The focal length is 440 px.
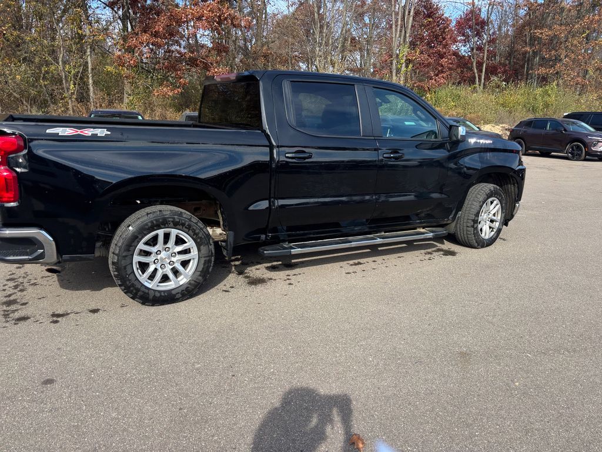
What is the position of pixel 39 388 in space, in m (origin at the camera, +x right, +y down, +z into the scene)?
(-1.57, 0.97, 2.65)

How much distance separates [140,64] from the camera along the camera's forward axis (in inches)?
598

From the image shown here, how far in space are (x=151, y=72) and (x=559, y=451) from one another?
16074 millimetres

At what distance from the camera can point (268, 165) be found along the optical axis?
13.1 ft

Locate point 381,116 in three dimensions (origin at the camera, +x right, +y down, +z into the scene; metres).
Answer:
(0.84, -1.15, 4.66)

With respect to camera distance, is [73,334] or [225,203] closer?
[73,334]

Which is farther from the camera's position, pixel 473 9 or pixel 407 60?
pixel 473 9

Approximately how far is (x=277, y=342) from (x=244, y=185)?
1.43 meters

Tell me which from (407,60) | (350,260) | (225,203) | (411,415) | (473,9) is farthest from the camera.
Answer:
(473,9)

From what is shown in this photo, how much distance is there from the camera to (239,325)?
3502 mm

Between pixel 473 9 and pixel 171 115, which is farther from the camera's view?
pixel 473 9

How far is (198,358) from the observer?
9.89 ft

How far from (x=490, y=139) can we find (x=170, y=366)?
454 cm

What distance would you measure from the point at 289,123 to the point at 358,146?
77 cm

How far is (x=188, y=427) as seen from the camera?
2.37 meters

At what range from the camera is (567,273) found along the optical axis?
4.86m

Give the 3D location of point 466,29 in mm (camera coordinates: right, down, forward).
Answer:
(13410, -15935, 35906)

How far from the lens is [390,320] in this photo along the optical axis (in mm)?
3637

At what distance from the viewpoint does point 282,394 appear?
2.67 metres

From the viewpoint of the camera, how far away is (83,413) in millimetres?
2447

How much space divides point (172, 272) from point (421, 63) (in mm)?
24421

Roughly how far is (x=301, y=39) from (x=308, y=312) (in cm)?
2295

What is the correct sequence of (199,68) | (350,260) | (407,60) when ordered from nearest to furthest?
(350,260) < (199,68) < (407,60)
